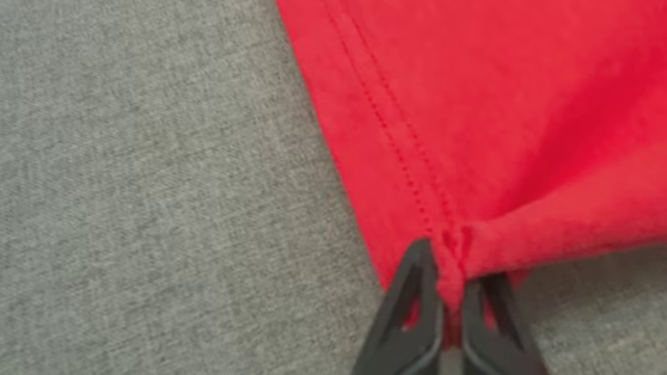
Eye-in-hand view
**camera to the spot at column 133, row 137 distance pls
Roughly is fine.**
About 16 centimetres.

**the depth at the spot at column 438, row 8? Roughly is fine.**
About 16 centimetres.

**Give the 3D distance separating the spot at column 132, row 325 and the red cloth at column 624, row 34. Roughly is fine.**
About 14 centimetres.

**Next: the spot at column 10, row 53 or the spot at column 259, row 283, which is closer to the camera?**
The spot at column 259, row 283.

**What's the z-distance of the red cloth at column 624, row 34 from the camera? Roughly is fine.**
About 15 centimetres.

**How much distance separates the camera from the spot at column 337, row 136? Roughly is fine.**
About 14 centimetres.

**How far back from the lens is the spot at column 29, row 293? Roughly is fine.**
About 14 centimetres.

